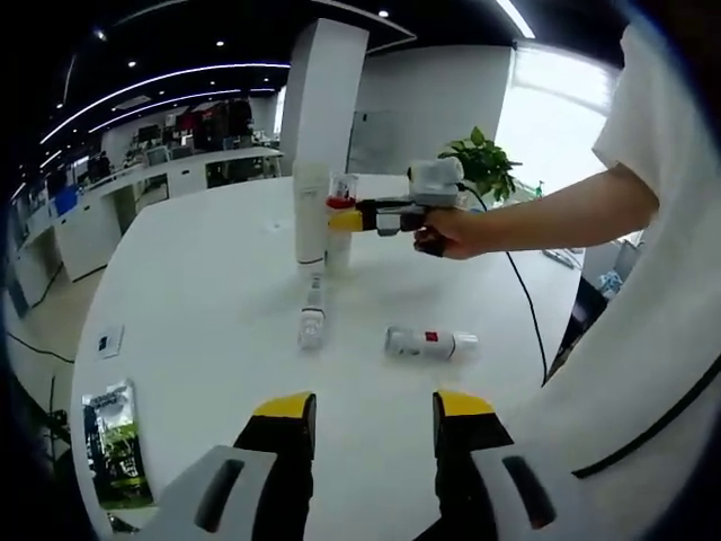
What's the z-distance of the tall white tube at 309,214 from the camera, in metres?
Roughly 0.315 m
the point at 559,303 further from lens than the red label at 432,336
Yes
Checking: how far is the red label at 432,336 from the white table at 204,282, in metres?
Roughly 0.362 m
